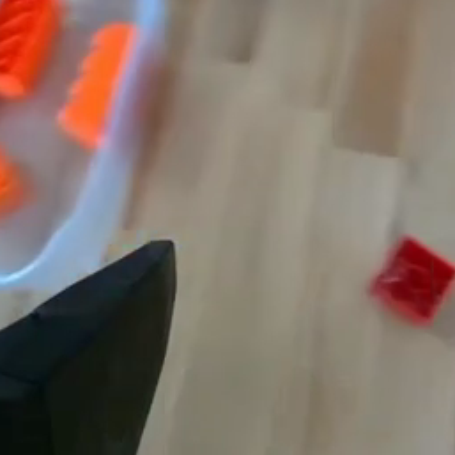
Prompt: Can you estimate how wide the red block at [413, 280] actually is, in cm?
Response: roughly 3.1 cm

